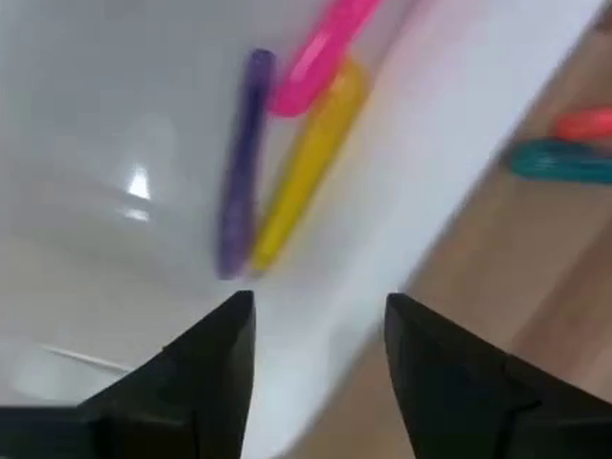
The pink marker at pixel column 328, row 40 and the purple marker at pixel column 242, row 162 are 5.4 centimeters apart.
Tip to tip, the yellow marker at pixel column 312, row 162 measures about 9.2 centimeters.
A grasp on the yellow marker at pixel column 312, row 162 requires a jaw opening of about 1.5 centimeters.
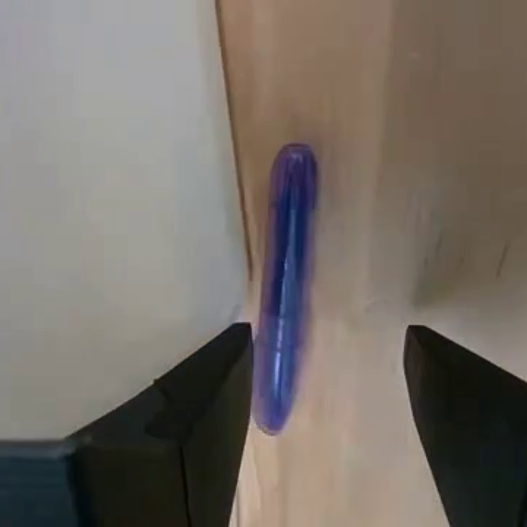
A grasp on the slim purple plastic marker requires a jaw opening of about 1.1 centimeters.
